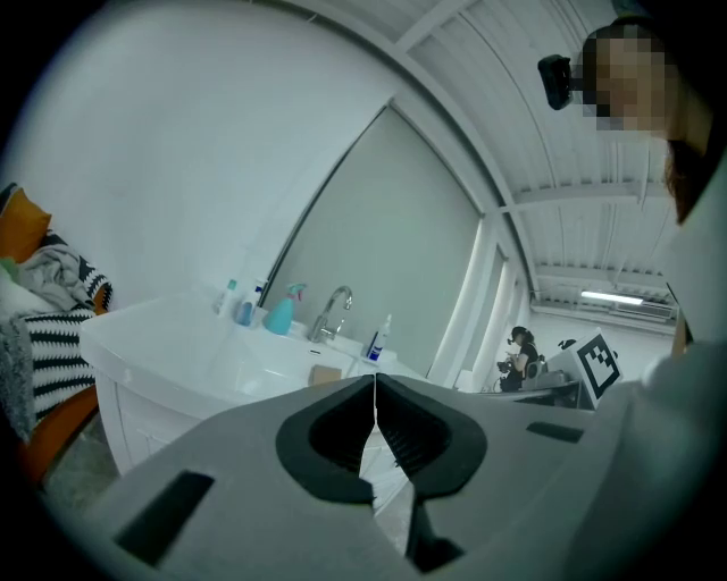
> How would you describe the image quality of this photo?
Fisheye-distorted, slightly soft, with dark corners
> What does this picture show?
A wide-angle view past a gripper's jaws shows a white sink with a faucet and several bottles beneath a mirror, with cushions and blankets to the left and people to the right.
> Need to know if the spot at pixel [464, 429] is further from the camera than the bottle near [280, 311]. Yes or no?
no
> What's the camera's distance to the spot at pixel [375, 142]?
97.8 centimeters
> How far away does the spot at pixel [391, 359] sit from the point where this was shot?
91.1 centimeters
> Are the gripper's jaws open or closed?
Closed or nearly closed, tips together
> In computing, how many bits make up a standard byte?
A standard byte is made up of eight bits.
